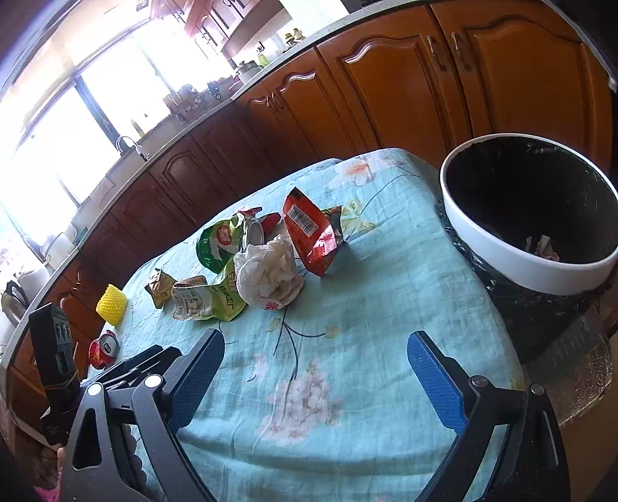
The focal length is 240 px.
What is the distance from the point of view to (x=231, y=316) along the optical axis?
9.41 inches

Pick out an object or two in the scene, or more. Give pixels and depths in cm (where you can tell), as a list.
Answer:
- wad [270,276]: 20.3 cm
- white-rimmed bin [529,216]
- crushed red can [103,347]

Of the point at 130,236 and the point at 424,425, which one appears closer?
the point at 424,425

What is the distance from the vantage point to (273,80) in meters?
0.88

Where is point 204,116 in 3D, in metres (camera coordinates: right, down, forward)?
(-0.701, -0.952, 1.197)

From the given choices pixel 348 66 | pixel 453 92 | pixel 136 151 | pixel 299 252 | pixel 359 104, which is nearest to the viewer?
pixel 299 252

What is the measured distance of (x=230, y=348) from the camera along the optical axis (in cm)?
21.3

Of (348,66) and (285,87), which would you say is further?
(285,87)

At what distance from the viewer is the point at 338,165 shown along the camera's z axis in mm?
355

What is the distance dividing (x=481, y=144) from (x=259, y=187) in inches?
61.84

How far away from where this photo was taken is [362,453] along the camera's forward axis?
0.340 ft

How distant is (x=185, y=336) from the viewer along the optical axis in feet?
0.86

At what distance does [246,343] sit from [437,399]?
175 mm

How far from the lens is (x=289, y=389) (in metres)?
0.16

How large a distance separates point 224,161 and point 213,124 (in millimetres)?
279

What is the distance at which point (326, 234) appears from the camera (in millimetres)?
195

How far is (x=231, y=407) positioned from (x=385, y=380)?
0.13 metres

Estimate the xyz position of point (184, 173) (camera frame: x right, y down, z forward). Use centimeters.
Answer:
(-82.3, -58.4, 128.2)
